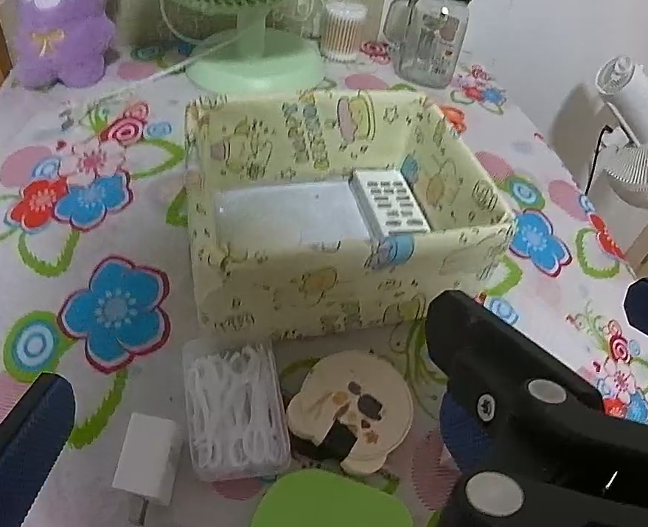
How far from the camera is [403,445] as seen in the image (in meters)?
0.273

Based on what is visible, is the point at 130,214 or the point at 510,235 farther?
the point at 130,214

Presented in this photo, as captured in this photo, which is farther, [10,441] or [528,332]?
[528,332]

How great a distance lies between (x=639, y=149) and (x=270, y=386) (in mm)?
799

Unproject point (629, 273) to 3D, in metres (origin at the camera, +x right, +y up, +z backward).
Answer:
(0.328, -0.013, -0.404)

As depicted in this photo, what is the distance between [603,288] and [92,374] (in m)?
0.445

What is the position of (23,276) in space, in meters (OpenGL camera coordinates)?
(-0.236, -0.012, -0.301)

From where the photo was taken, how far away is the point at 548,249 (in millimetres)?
402

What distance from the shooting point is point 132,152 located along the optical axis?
0.405m

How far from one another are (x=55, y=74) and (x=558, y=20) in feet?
2.679

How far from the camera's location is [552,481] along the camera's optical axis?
0.054 meters

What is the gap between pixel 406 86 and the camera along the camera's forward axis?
0.551 m

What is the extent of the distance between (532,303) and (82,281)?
0.365 meters

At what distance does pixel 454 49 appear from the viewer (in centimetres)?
51.1

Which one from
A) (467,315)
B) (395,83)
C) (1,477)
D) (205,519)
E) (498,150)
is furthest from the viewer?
(395,83)

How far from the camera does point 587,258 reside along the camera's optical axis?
0.405 m

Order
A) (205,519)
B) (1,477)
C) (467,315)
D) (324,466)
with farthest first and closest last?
(324,466) → (205,519) → (467,315) → (1,477)

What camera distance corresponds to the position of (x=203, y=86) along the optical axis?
48.7 centimetres

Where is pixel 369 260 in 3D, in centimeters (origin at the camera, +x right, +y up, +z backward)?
(2.4, 0.1, -24.1)

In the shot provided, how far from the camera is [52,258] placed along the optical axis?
31.6cm

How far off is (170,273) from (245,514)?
7.23 inches

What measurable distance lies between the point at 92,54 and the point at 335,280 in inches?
17.05

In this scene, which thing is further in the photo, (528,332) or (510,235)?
(528,332)
